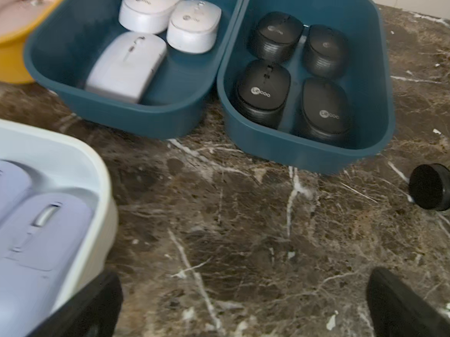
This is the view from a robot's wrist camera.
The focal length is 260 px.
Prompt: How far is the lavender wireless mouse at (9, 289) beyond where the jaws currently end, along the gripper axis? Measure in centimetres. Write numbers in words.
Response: four centimetres

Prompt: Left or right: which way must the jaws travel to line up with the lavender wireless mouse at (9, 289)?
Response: left

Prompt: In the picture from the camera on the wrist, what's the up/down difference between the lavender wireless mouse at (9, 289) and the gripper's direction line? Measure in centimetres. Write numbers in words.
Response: down by six centimetres

